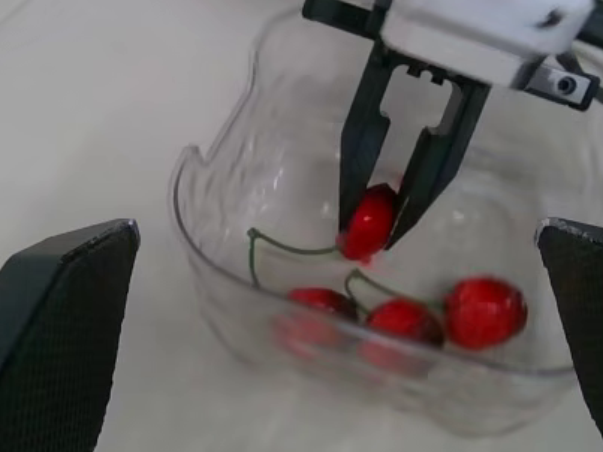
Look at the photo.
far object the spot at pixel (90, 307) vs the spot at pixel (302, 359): spot at pixel (302, 359)
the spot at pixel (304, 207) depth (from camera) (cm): 27.9
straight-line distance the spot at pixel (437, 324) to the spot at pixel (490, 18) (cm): 12.7
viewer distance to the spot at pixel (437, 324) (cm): 22.8
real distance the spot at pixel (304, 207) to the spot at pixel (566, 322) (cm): 19.1
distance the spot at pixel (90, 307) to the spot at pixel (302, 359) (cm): 15.8
